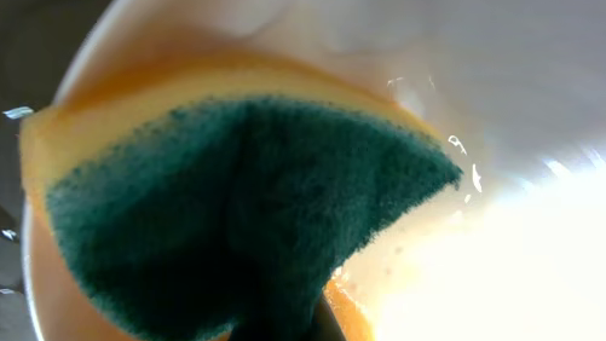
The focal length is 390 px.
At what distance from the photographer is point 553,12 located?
8.3 centimetres

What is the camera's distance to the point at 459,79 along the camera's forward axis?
0.296ft

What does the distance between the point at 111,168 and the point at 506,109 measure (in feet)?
0.295

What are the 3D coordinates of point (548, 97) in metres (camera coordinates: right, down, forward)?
(0.058, -0.017, 0.093)

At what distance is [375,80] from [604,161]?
2.51 inches

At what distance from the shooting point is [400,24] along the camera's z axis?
0.082 metres

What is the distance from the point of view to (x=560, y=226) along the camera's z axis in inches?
4.23

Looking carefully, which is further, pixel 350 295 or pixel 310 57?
pixel 350 295

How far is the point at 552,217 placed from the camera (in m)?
0.106

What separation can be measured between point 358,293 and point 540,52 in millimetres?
76

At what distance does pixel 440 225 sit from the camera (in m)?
0.105

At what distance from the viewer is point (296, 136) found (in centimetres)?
8.0

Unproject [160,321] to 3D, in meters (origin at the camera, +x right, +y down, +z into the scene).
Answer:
(-0.034, 0.036, 0.094)

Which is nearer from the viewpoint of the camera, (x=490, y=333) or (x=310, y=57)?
(x=310, y=57)

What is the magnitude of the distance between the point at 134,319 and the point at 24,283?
0.034 m

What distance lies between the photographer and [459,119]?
9.5 centimetres

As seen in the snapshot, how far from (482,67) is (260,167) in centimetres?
5.5

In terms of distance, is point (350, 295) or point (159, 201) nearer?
point (159, 201)

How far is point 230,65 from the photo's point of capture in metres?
0.080

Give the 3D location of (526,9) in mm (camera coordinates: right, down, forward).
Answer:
(47, -34, 82)

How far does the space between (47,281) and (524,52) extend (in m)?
0.128
